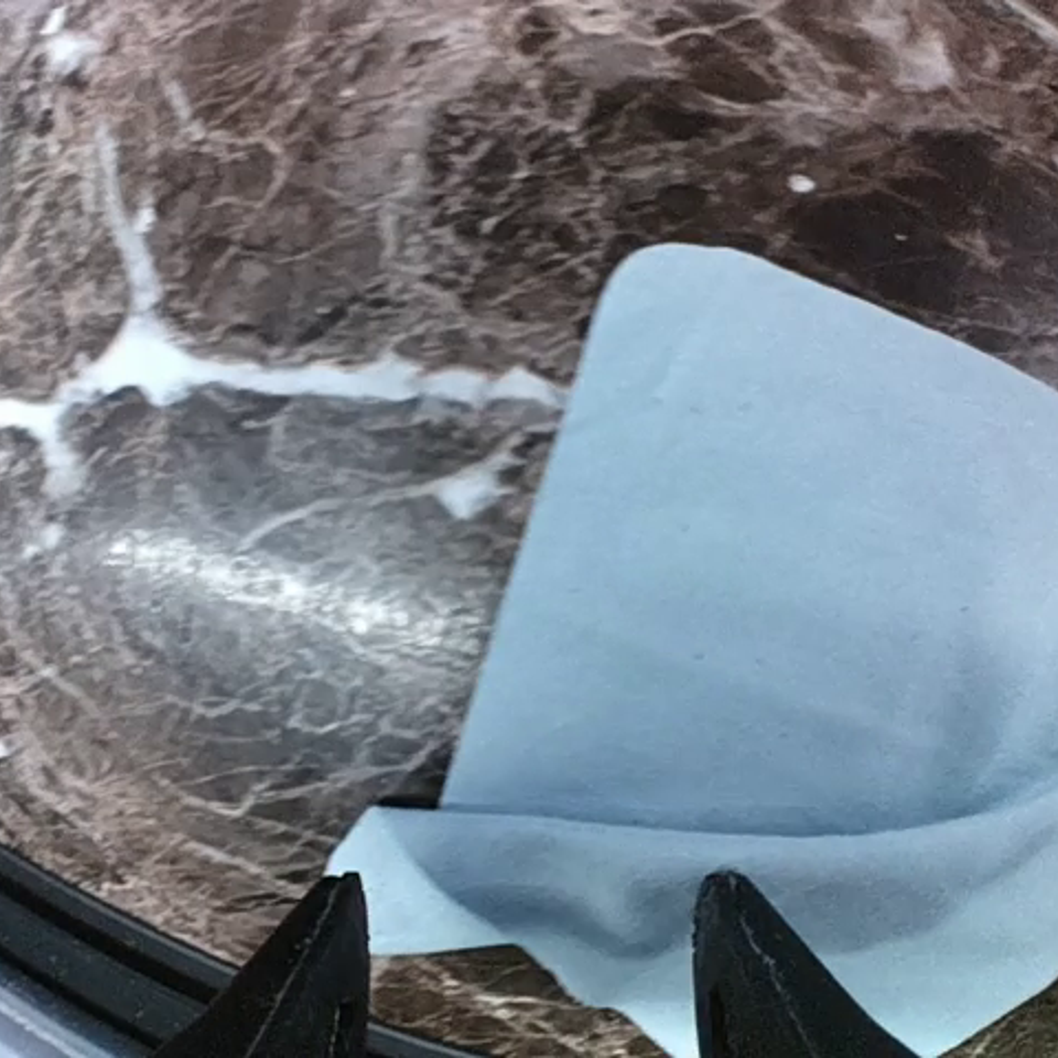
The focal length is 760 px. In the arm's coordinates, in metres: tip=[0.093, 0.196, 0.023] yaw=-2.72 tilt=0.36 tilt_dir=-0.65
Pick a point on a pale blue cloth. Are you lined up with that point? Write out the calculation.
Pale blue cloth: pixel (869, 629)
Where the gripper would land: (542, 876)
Offset right in the image ≈ 0.044 m
Offset up in the image ≈ 0.039 m
Image right, in the arm's axes = (cos(yaw), sin(yaw)) = (cos(-2.72), sin(-2.72)) = (-0.912, -0.409)
Image up, in the arm's axes = (-sin(yaw), cos(yaw)) = (0.409, -0.912)
Move = offset right × image right + offset up × image up = 0.044 × (-0.912, -0.409) + 0.039 × (0.409, -0.912) = (-0.024, -0.054) m
Goal = tip + move = (0.093, 0.196) + (-0.024, -0.054) = (0.069, 0.142) m
Distance to move = √((-0.024)² + (-0.054)²) = 0.059 m
Lined up (within 0.02 m)? 0.059 ≥ 0.02, so no
